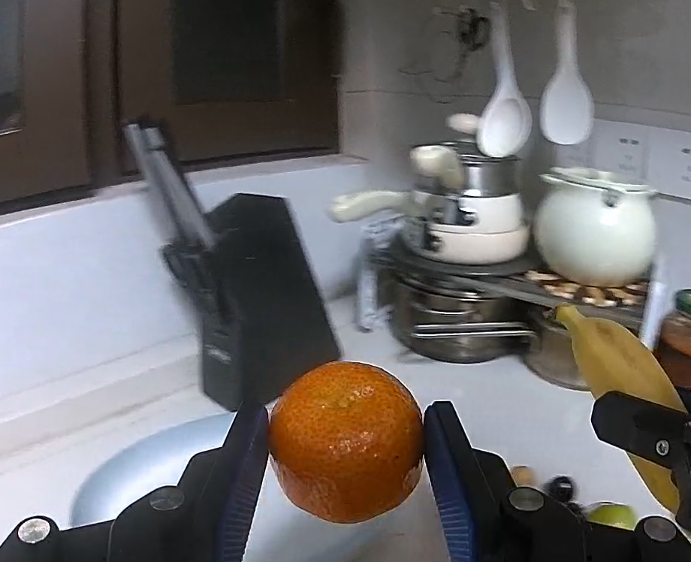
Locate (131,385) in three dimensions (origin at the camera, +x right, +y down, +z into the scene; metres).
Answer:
(-0.254, 0.122, 0.496)

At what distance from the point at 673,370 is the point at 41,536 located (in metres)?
0.557

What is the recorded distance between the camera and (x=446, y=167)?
43.9cm

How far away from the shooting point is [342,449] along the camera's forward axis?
106 millimetres

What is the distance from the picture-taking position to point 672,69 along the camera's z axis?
450 millimetres

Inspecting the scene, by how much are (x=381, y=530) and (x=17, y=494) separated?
364 mm

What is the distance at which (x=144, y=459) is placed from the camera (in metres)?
0.398

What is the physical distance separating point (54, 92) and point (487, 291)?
54.9 centimetres

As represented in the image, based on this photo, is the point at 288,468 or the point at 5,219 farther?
the point at 5,219

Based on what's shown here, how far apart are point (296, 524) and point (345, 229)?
44.5 cm

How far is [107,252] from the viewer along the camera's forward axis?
0.458m

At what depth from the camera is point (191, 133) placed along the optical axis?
0.560m

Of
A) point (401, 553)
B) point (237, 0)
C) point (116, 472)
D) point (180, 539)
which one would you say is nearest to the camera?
point (180, 539)

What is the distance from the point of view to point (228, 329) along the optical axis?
18.69 inches

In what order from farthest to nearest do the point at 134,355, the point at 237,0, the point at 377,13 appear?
the point at 377,13 > the point at 237,0 > the point at 134,355

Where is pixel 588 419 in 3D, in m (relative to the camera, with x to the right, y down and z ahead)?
(0.281, 0.158, 0.464)

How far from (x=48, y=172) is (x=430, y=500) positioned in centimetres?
50.1

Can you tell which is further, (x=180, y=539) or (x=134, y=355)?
(x=134, y=355)

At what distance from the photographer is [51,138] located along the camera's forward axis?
1.314 ft

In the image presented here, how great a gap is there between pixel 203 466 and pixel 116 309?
456 mm

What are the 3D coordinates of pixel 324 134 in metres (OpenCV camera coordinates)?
(-0.034, -0.232, 0.704)

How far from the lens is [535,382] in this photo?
1.790 feet

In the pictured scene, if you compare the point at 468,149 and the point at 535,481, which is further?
the point at 468,149
